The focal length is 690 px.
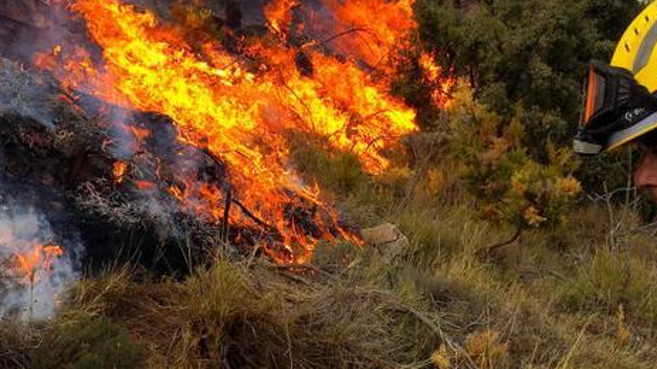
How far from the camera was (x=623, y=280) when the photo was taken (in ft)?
21.1

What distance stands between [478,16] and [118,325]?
31.5 ft

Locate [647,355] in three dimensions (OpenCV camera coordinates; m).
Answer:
(2.45, 1.31, 4.96)

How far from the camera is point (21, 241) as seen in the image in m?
4.51

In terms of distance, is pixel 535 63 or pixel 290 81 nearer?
pixel 535 63

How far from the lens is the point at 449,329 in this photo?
463 centimetres

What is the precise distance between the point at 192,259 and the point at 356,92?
305 inches

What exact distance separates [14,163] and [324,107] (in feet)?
22.5

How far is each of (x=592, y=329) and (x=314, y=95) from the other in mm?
7185

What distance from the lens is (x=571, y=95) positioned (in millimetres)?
9962

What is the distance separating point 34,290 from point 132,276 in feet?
2.02

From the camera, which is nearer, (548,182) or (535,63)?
(548,182)

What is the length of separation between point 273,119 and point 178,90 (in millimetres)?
3006

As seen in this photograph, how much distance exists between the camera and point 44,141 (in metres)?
5.08

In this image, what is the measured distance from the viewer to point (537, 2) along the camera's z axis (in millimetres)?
11369

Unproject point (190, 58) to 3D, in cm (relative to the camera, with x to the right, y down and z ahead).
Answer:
(-179, -165, 950)

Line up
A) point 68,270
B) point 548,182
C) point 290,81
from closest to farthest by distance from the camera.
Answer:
point 68,270
point 548,182
point 290,81

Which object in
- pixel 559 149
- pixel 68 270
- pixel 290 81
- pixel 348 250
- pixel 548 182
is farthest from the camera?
pixel 290 81

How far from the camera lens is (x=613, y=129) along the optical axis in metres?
1.90

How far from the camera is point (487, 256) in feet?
22.5

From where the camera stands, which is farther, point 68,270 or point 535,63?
point 535,63

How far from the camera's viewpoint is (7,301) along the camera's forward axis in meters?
4.01

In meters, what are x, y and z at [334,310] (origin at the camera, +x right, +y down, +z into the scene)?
(0.04, 0.78, 4.21)
